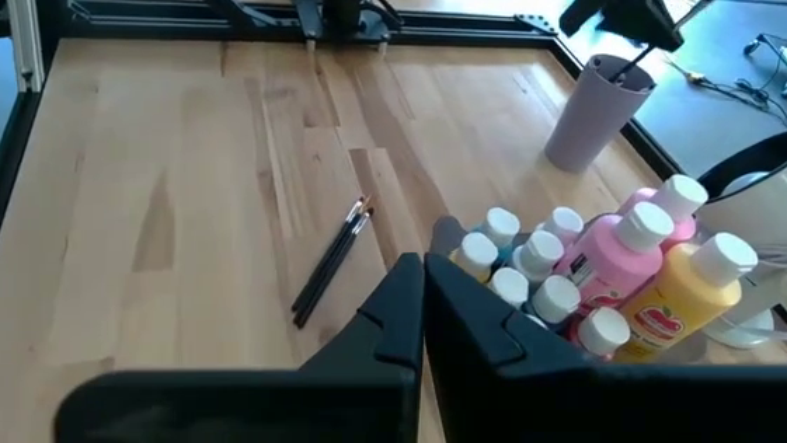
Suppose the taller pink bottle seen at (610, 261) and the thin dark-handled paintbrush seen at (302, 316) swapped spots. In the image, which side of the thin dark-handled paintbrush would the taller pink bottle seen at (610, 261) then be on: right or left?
left
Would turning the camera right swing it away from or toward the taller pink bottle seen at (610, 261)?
toward
